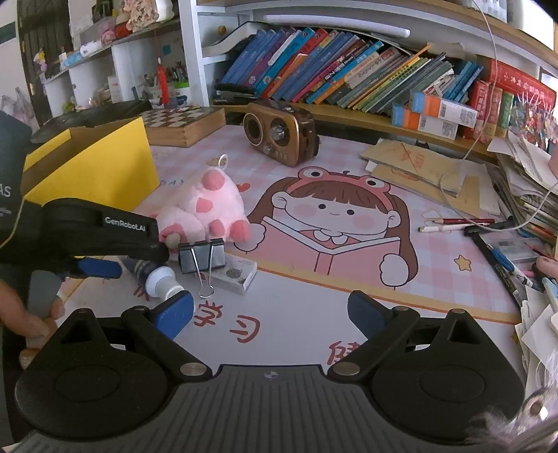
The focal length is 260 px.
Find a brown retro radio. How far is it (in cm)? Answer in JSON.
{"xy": [279, 129], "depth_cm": 36.4}
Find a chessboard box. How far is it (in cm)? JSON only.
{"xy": [173, 131], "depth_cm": 46.9}
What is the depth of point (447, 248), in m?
0.25
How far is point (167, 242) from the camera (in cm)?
22.3
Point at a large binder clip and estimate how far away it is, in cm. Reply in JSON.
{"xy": [204, 255], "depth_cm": 22.0}
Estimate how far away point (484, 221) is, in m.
0.27
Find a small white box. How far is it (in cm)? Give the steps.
Pixel: (235, 277)
Edge pixels: (218, 269), (252, 279)
Size in the image = sqrt((252 - 218)^2 + (279 - 269)^2) = 35 px
Actual size: about 3.2 cm
Distance from the camera = focal length * actual size / size in the image = 260 * 3.2 / 35 = 23.8 cm
